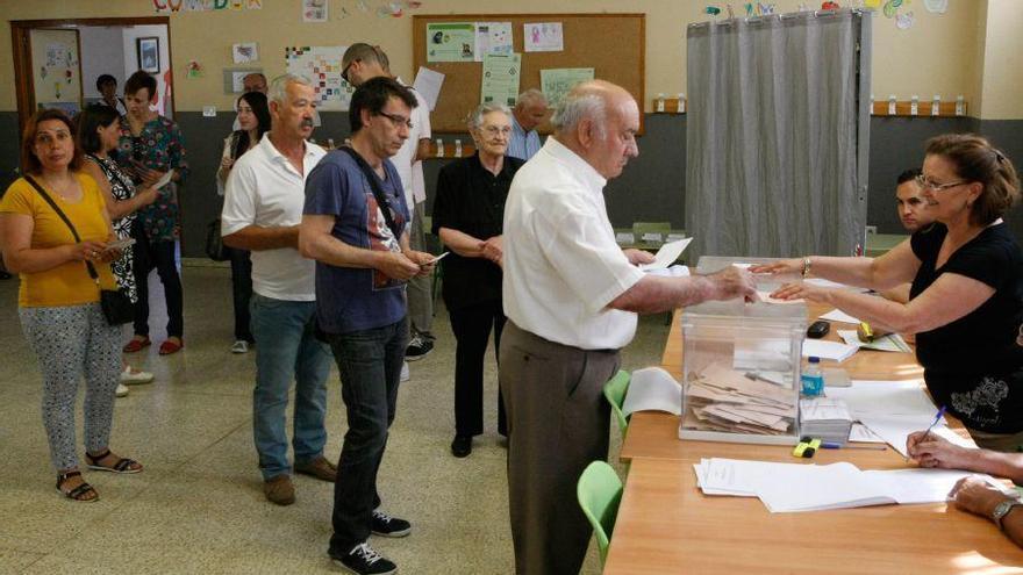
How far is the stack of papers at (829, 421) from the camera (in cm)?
259.0
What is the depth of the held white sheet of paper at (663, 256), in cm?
322.5
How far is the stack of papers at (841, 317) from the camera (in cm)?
400.0
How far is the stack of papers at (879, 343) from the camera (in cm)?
354.8
